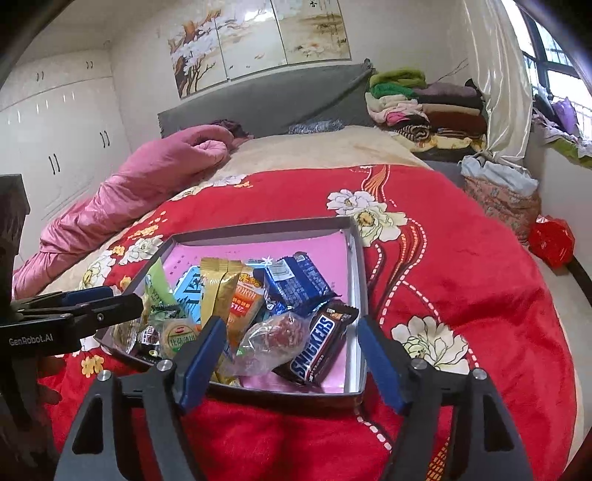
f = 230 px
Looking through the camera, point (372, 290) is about 8.5 in away.
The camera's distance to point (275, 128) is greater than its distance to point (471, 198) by 56.0 in.
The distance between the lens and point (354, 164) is 24.8 in.
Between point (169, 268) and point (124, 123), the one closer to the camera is point (169, 268).
